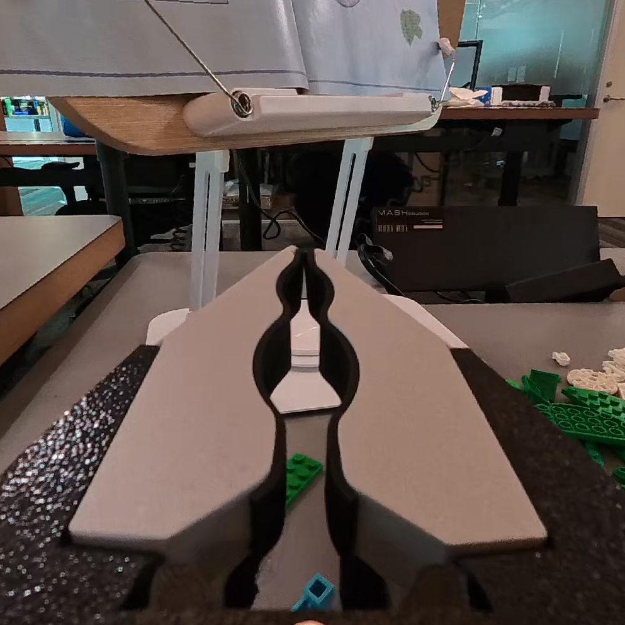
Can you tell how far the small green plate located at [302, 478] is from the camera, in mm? Around 238 millimetres.
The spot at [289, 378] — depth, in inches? Around 12.7 inches.
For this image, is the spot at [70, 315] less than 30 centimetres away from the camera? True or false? False.
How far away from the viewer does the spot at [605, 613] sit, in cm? Around 5.8 centimetres.
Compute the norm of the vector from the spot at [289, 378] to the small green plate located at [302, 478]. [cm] Around 9.3 centimetres.
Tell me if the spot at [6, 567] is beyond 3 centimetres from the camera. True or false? True.
